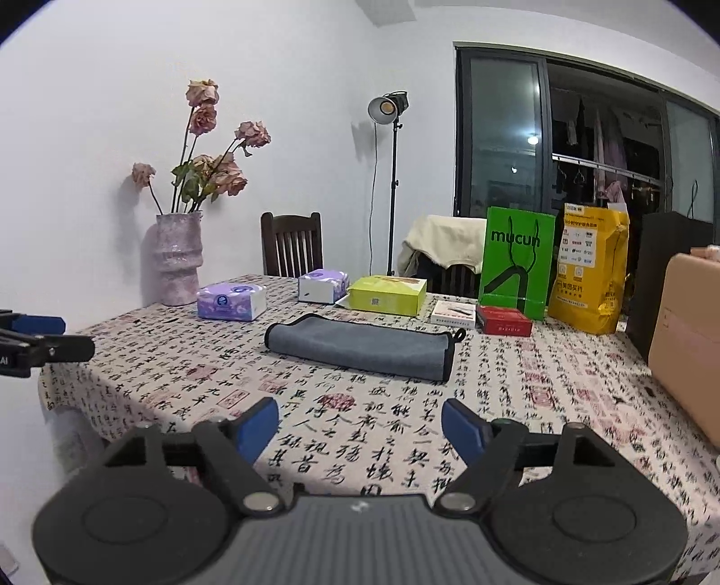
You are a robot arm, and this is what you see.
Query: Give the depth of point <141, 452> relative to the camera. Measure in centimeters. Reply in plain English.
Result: The z-distance from the camera to point <141, 452> is 7.3 centimeters.
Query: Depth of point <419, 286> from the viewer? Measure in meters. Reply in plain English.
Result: Looking through the camera, point <419, 286> is about 0.810 meters away.
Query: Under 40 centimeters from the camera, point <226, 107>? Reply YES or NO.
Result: NO
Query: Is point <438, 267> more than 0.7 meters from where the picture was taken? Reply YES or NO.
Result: YES
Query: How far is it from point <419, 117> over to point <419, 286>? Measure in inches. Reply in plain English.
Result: Point <419, 286> lies at a distance from point <419, 117> of about 68.7 inches.
